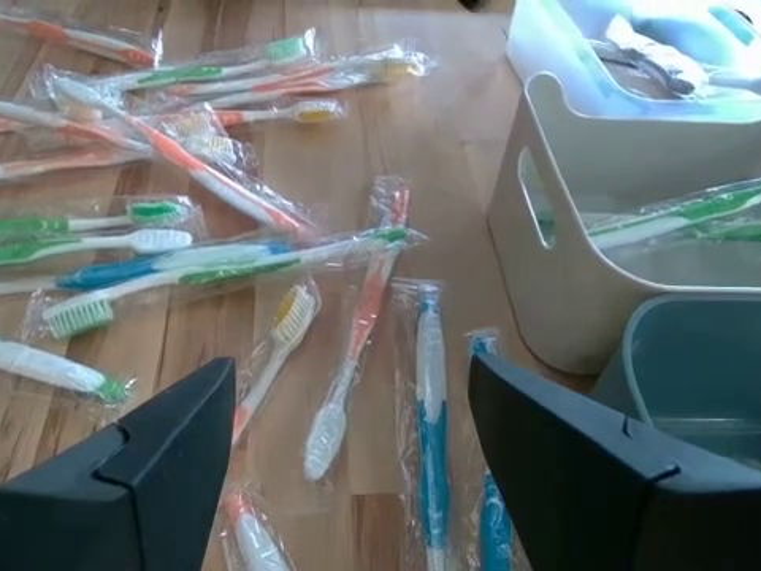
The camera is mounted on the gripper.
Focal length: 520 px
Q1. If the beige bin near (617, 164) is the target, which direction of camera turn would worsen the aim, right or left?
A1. left

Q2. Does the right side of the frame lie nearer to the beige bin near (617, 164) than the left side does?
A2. yes

